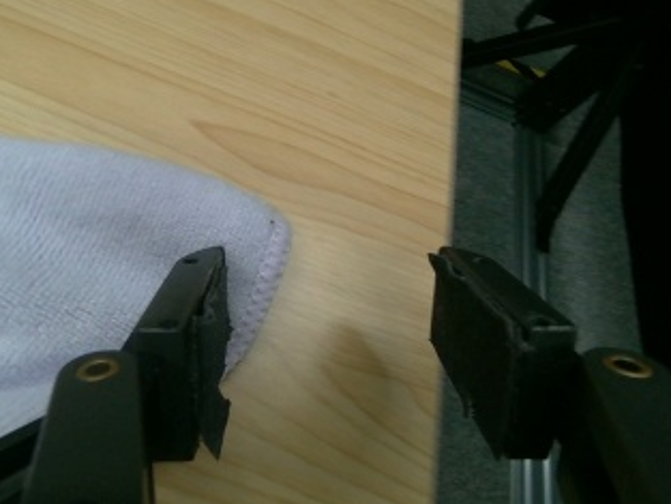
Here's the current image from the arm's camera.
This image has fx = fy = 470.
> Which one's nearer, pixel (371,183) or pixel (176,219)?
Pixel (176,219)
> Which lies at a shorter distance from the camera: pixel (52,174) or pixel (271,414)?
Pixel (52,174)
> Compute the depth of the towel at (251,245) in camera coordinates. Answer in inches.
3.9 inches
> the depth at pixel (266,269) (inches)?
3.9 inches
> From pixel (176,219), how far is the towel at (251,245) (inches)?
0.7 inches
